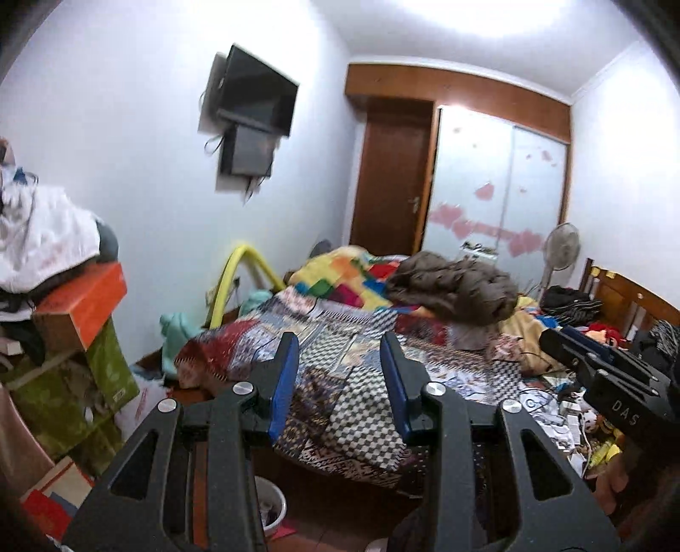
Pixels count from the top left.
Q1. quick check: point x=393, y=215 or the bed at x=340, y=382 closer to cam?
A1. bed at x=340, y=382

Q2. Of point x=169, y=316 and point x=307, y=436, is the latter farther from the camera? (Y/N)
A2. N

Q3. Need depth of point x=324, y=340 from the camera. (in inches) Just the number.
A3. 31.8

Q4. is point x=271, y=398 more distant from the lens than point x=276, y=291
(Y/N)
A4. N

